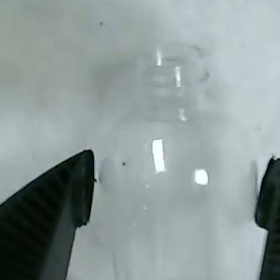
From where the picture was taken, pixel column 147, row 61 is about 14 cm away.
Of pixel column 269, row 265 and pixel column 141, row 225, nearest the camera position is pixel column 269, row 265.
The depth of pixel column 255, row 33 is 14 cm.
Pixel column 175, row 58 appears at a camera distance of 14 cm.
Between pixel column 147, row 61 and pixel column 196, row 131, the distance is 3 cm.
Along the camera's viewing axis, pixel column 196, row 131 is 15 cm out.
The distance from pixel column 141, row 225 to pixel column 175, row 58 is 6 cm.
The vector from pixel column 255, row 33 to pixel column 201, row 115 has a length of 3 cm.
